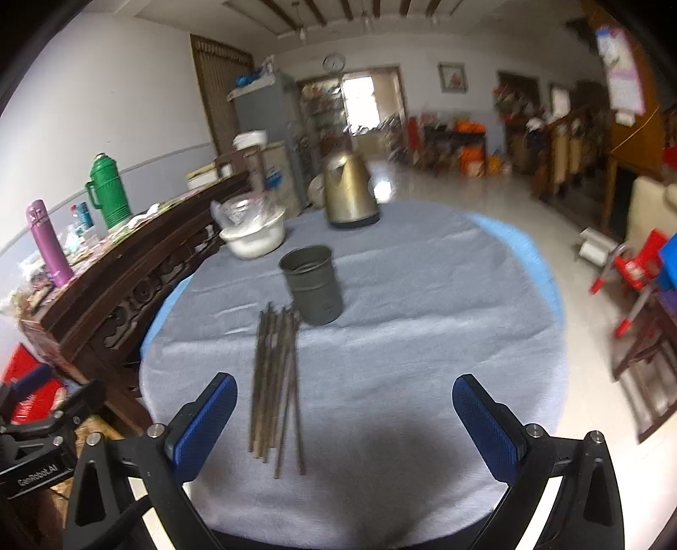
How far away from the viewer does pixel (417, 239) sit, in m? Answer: around 0.606 m
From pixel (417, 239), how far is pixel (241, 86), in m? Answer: around 3.228 m
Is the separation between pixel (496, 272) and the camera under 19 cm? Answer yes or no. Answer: no
